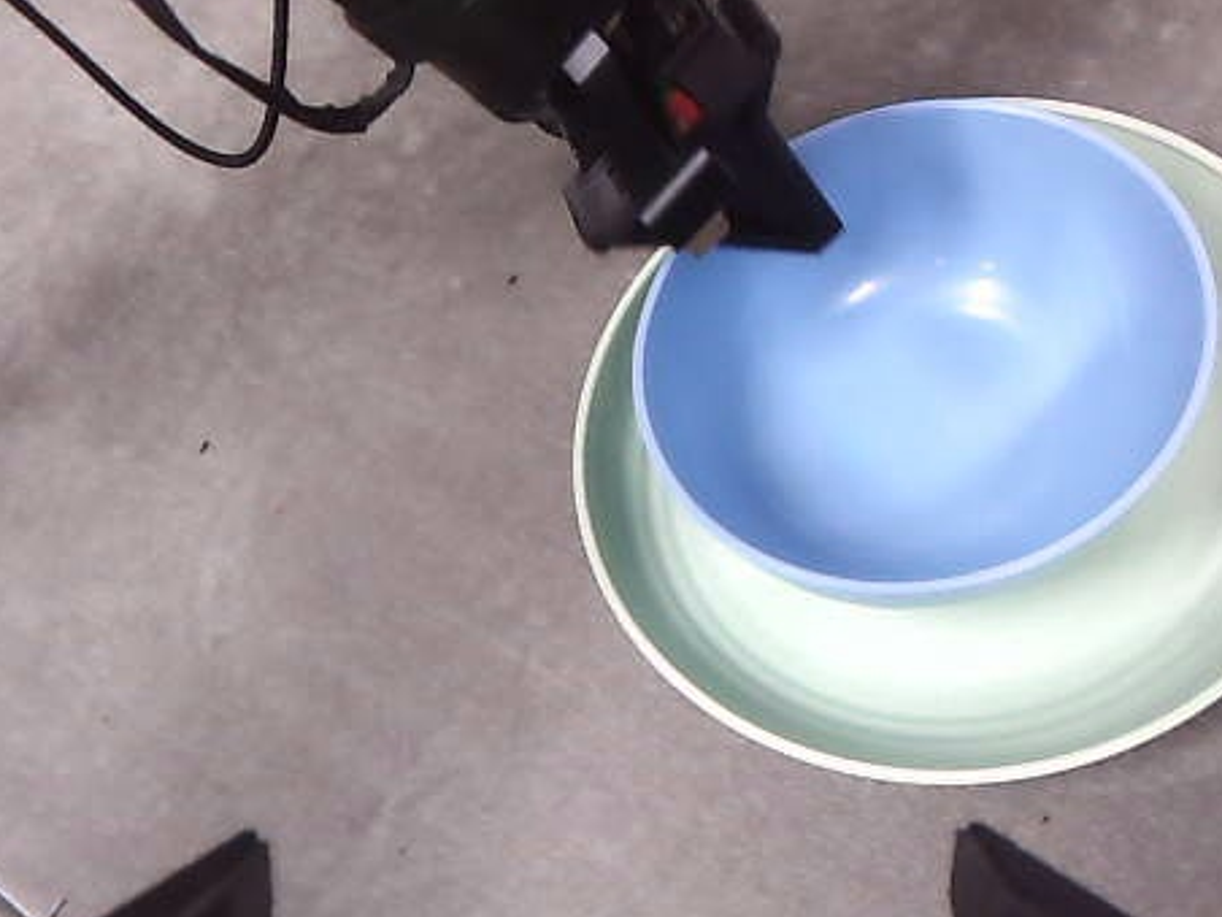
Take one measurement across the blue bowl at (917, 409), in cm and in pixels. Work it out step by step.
True size ≈ 13.3 cm
Edges: (728, 540), (1139, 164)
Apparent size = √((1139 - 728)² + (540 - 164)²) = 557 px
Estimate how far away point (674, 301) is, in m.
0.33
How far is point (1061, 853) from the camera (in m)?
0.30
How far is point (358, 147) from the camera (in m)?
0.46
